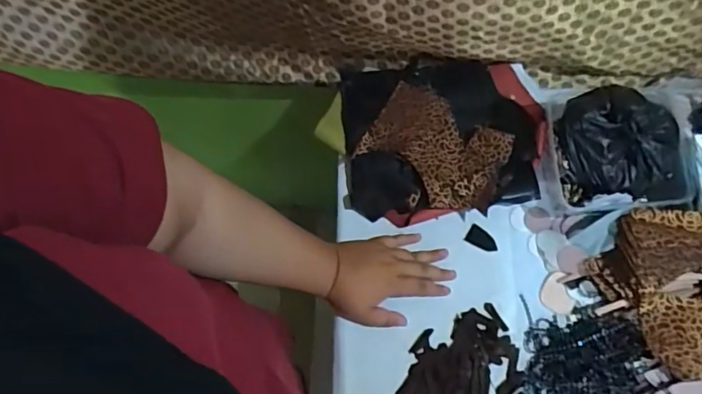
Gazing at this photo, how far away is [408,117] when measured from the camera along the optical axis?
0.697 meters

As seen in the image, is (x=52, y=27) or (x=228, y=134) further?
(x=228, y=134)

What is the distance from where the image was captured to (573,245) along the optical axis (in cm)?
64.3

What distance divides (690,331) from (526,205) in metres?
0.231

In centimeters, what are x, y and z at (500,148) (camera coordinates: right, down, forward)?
(19.7, -6.4, 66.2)

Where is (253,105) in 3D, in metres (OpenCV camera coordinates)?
(-0.186, -0.173, 0.960)

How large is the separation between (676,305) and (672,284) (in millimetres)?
44

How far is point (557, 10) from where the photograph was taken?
60.7 cm

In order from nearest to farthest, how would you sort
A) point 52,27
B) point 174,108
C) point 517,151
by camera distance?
point 517,151
point 52,27
point 174,108

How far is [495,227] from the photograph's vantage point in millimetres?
676

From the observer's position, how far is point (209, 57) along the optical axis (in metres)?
0.799

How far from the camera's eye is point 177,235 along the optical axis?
1.462 feet

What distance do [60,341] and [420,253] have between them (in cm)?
47.2

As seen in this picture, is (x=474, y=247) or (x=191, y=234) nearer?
(x=191, y=234)

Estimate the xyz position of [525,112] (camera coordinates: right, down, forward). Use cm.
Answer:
(24.7, -12.0, 71.3)

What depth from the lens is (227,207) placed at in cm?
48.7

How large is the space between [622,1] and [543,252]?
31.9 centimetres

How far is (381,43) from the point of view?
0.731 m

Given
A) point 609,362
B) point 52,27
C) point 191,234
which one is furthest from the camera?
point 52,27

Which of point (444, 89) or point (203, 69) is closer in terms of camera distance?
point (444, 89)

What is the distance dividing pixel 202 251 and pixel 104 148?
0.525 feet

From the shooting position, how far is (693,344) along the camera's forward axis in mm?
554

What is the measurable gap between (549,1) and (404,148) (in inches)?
9.64
